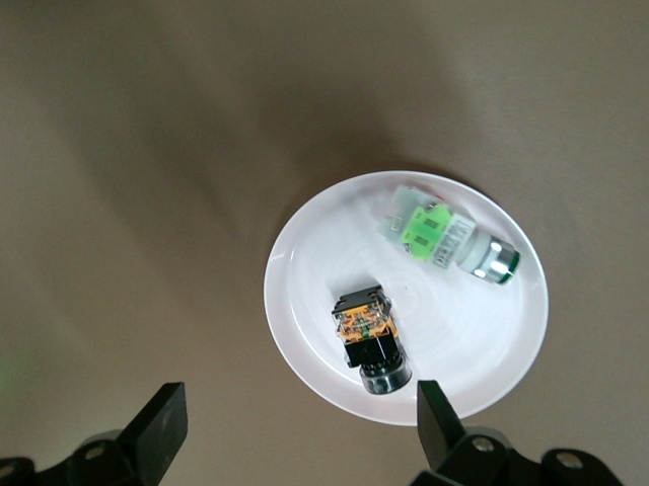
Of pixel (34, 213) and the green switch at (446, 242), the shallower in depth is the green switch at (446, 242).
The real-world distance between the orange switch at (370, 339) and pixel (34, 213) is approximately 30 cm.
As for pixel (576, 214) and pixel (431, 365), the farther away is pixel (431, 365).
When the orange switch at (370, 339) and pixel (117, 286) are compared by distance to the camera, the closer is the orange switch at (370, 339).
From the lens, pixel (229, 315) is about 31 cm away.
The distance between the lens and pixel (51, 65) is 28 cm.
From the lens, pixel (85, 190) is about 31 cm away.
